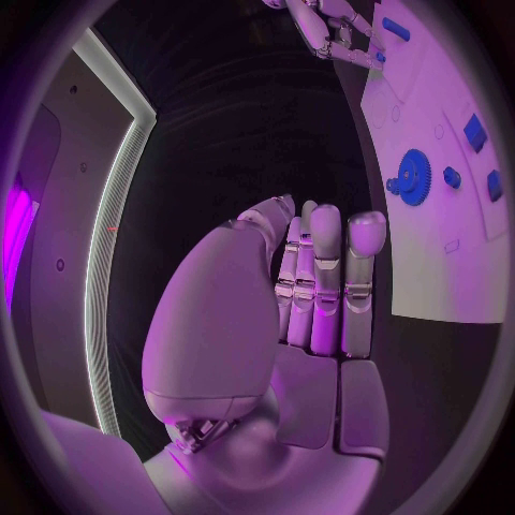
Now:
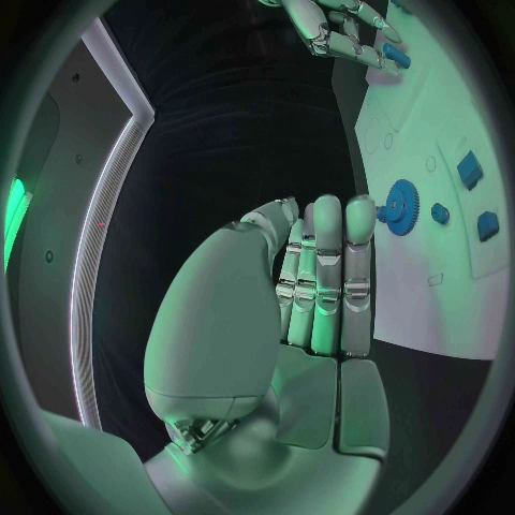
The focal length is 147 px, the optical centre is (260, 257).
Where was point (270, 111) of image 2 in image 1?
[273, 98]
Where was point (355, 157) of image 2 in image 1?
[363, 134]
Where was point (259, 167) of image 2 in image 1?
[265, 156]
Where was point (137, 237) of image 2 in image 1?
[147, 237]
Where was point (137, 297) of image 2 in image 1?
[150, 296]
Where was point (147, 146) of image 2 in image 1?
[151, 147]
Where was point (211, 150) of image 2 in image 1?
[216, 144]
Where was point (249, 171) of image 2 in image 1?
[255, 160]
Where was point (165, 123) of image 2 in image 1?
[167, 123]
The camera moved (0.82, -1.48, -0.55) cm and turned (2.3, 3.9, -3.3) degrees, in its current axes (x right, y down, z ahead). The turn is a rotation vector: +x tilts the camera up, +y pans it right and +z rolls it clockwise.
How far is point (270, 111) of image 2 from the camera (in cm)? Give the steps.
In image 1: (273, 98)
Lens distortion: too large to triangulate
Depth ≈ 70.0 cm
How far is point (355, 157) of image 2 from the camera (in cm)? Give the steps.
In image 1: (363, 134)
Lens distortion: too large to triangulate
Depth ≈ 28.2 cm
